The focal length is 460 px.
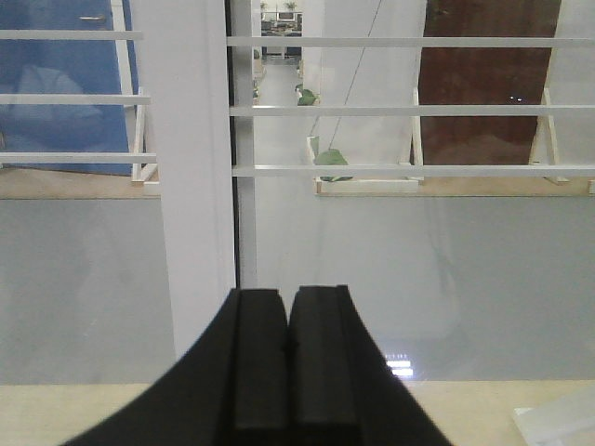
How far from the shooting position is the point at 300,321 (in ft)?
0.316

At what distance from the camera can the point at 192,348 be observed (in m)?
0.089

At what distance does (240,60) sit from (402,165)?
0.663 feet

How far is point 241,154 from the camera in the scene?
514 mm

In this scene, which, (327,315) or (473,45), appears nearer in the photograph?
(327,315)

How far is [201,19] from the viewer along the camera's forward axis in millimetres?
428

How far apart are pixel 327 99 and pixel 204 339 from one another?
422mm

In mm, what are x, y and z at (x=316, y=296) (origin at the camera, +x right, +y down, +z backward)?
(7, 21, -104)

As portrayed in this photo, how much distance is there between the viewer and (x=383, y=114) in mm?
473

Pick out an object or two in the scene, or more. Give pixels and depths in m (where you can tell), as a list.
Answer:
- blue panel (56, 75)
- dark red-brown panel (483, 75): 0.459 m
- glossy grey floor (418, 269)

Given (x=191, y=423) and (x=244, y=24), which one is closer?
(x=191, y=423)

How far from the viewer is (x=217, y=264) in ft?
1.635

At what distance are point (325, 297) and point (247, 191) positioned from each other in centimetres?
44.4

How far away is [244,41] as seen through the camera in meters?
0.466

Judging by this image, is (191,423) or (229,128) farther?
(229,128)

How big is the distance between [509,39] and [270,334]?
45.2 centimetres

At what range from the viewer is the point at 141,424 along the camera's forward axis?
6.7 cm

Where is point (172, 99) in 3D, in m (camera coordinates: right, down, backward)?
(-0.109, -0.101, -0.452)
